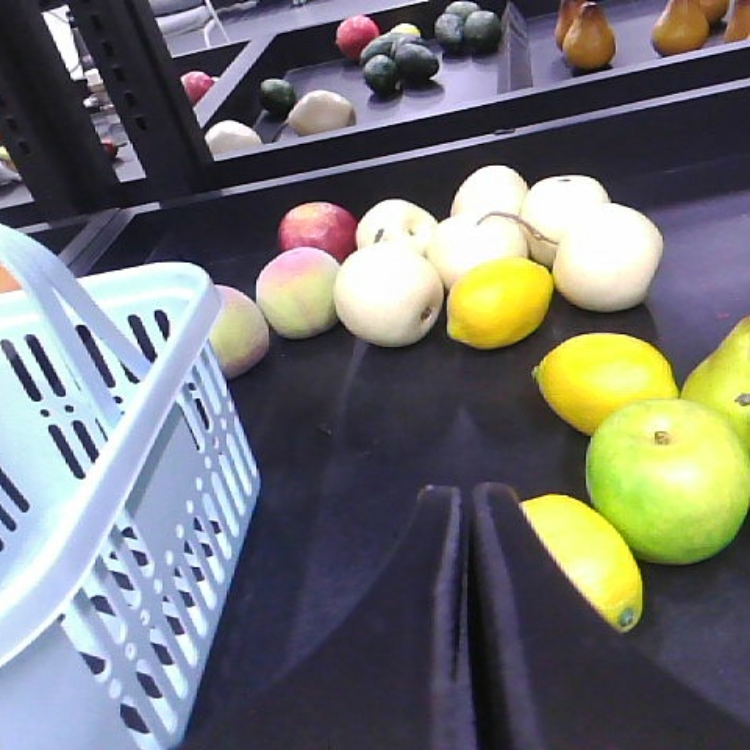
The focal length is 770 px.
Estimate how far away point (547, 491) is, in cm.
45.8
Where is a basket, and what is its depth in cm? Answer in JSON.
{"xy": [136, 422], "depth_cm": 32.6}
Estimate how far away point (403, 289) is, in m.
0.583
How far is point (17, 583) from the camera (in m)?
0.255
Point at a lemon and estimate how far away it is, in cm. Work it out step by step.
Pixel: (589, 561)
Edges: (545, 495), (641, 615)
Apparent size = √((641 - 545)² + (615 - 495)²) = 154 px
Real size ≈ 7.0 cm
Distance = focal length × real size / apparent size = 770 × 7.0 / 154 = 35.0 cm
